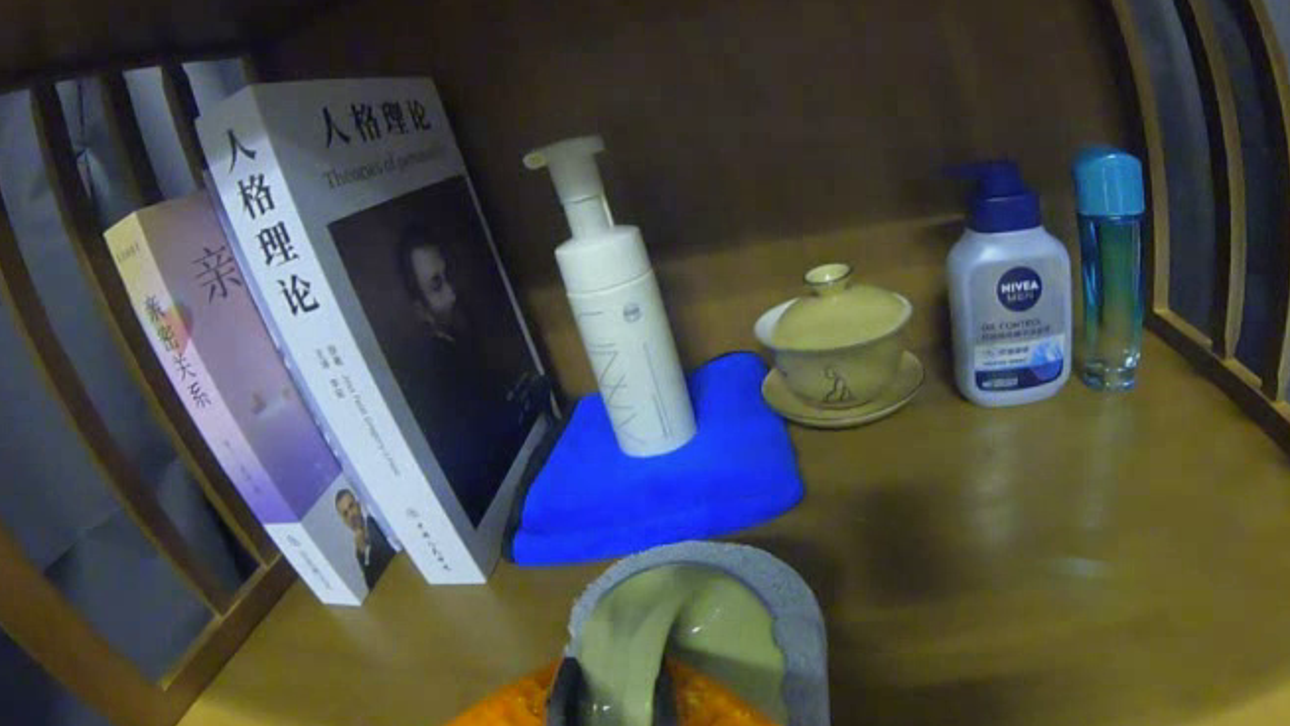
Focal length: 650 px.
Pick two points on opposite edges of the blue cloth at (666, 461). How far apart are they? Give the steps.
Physical span ≈ 13.2 cm
Edges: (526, 504), (786, 426)
Apparent span = sqrt((786 - 526)^2 + (504 - 426)^2) = 271 px
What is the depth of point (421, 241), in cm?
29.0
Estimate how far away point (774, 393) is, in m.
0.34
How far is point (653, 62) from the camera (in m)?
0.32
